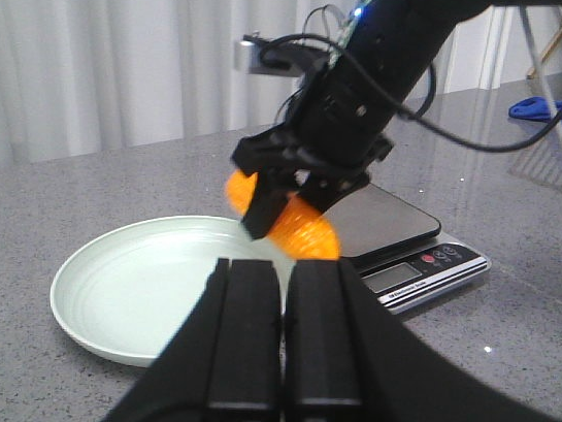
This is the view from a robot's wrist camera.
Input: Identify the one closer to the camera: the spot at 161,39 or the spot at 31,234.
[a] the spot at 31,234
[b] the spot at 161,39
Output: [a]
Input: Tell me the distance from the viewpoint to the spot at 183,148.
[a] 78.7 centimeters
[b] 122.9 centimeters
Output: [a]
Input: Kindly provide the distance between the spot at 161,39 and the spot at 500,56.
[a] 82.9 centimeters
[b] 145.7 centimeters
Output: [a]
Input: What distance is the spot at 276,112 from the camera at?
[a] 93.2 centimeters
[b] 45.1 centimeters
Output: [a]
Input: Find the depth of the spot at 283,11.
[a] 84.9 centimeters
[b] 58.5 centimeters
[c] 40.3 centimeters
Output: [a]
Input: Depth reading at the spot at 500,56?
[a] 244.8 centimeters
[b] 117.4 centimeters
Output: [b]
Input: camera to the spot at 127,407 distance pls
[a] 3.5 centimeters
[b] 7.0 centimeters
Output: [b]
